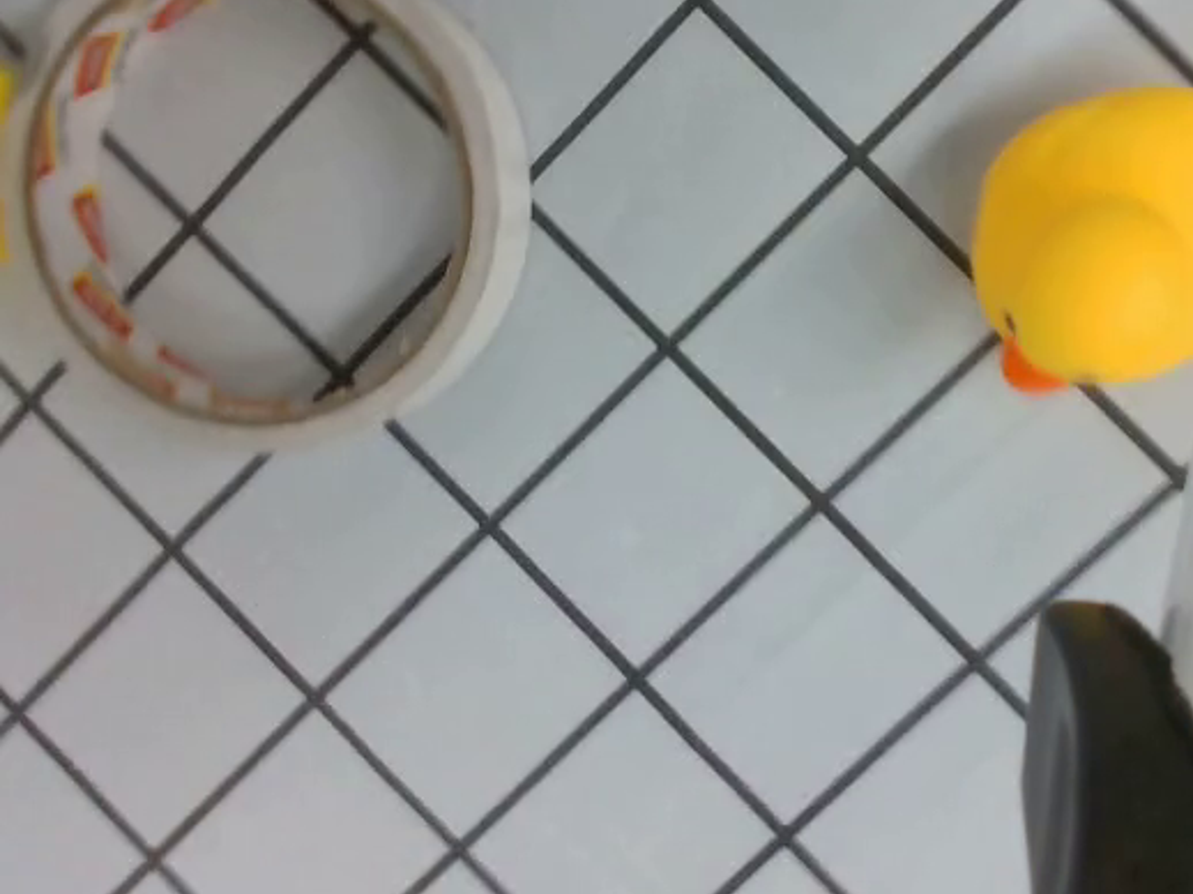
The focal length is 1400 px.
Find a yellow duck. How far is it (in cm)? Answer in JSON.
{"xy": [1118, 197], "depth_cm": 21.2}
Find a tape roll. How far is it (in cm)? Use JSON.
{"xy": [109, 24], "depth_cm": 24.8}
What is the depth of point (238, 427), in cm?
24.9
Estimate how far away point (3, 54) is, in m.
0.26
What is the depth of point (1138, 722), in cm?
9.1
